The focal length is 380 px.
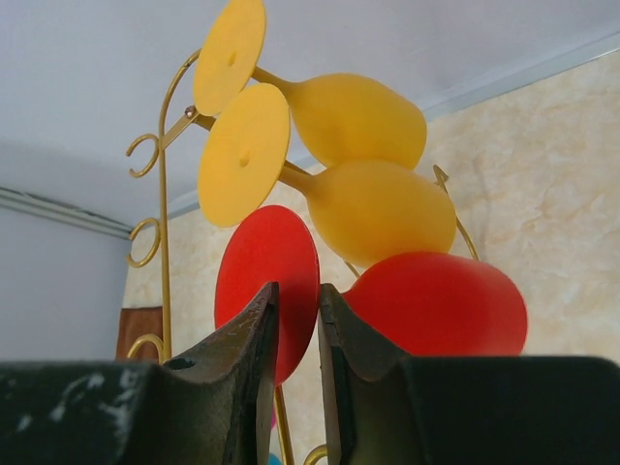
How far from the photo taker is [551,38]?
1.432ft

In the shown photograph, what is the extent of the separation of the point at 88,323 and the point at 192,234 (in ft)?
1.176

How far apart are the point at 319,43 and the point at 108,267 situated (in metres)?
0.792

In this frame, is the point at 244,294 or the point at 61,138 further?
the point at 61,138

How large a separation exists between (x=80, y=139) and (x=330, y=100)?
559mm

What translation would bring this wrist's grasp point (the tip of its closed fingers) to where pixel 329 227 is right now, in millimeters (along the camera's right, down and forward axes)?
(16, -25, 85)

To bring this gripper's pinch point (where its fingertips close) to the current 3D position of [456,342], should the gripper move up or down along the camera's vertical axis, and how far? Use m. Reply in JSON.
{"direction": "down", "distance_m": 0.034}

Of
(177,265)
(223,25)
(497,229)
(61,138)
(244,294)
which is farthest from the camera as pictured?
(177,265)

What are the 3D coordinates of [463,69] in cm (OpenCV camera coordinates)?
(19.8, -21.4, 48.5)

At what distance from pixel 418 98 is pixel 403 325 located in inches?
17.21

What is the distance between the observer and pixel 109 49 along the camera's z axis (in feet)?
1.513

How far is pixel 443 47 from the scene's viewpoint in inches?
17.94

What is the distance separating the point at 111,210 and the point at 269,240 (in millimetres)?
897

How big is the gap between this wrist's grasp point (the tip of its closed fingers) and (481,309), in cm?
11.8

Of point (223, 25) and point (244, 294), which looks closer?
point (244, 294)

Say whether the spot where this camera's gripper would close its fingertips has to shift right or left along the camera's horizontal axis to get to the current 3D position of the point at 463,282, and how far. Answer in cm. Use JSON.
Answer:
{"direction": "right", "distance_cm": 9.0}

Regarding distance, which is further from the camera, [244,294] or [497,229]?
[497,229]

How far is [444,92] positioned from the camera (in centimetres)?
52.0

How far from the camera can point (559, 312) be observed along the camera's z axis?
37.7 centimetres

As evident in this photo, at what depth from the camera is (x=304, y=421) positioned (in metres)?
0.518

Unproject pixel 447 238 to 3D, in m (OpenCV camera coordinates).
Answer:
(0.090, 0.002, 0.249)

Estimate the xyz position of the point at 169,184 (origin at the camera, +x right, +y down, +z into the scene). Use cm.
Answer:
(-29.6, -10.8, 79.7)

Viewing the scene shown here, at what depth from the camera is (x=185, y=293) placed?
2.493 feet

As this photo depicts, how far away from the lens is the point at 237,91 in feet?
0.690

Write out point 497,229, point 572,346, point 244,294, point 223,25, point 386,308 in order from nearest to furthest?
1. point 244,294
2. point 386,308
3. point 223,25
4. point 572,346
5. point 497,229

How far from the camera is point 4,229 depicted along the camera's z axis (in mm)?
796

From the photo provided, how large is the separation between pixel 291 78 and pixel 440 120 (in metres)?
0.211
